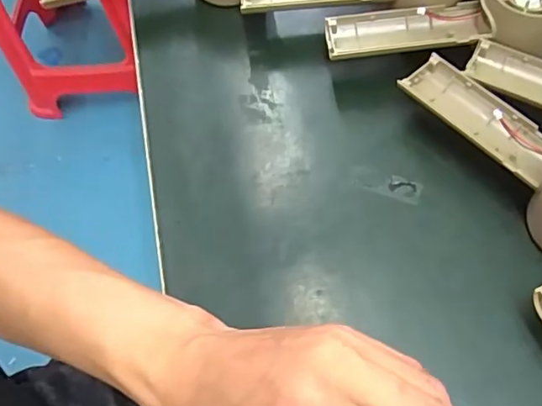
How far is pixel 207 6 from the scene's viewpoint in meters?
0.412

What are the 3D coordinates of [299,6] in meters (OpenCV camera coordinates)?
(0.020, -0.135, 0.360)

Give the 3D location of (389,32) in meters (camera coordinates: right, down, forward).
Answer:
(0.079, -0.113, 0.341)

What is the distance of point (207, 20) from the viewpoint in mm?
413

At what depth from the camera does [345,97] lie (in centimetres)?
36.3

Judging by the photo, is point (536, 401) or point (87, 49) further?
point (87, 49)

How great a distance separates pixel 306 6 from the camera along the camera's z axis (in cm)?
36.0

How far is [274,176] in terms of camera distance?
32.5 cm

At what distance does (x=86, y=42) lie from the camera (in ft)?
5.145

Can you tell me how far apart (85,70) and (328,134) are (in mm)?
1049

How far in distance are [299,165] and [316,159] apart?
0.45 inches

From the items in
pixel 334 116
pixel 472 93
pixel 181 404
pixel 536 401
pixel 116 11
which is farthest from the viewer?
pixel 116 11

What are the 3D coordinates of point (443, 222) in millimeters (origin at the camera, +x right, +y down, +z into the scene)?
(102, 11, 299)

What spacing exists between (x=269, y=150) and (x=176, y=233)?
0.255ft

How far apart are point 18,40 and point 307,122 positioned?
1.097 metres

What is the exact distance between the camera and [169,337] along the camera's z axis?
24.5 centimetres

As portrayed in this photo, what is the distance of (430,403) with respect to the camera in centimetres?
19.0

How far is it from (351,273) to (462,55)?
6.54 inches

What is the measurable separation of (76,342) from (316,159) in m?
0.167

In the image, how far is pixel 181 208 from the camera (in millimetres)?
320

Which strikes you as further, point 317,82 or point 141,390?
point 317,82

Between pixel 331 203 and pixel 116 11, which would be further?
pixel 116 11

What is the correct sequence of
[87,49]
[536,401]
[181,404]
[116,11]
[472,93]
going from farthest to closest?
[87,49] → [116,11] → [472,93] → [536,401] → [181,404]
